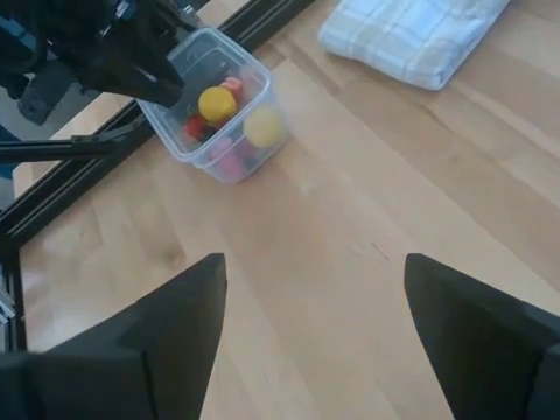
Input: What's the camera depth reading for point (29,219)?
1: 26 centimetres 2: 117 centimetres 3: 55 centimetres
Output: 3
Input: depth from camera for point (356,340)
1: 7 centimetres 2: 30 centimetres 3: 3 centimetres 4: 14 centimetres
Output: 2
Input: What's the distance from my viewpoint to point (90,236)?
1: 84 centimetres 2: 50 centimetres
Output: 2
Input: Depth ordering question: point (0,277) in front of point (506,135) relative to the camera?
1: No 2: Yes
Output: 1
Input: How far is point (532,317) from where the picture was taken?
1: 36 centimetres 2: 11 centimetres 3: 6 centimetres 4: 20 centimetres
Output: 3
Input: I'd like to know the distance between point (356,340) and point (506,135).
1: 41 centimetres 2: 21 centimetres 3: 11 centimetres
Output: 2
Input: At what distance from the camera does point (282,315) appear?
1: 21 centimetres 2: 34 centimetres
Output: 2
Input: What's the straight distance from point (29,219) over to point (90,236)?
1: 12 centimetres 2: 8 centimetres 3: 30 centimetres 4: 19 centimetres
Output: 1
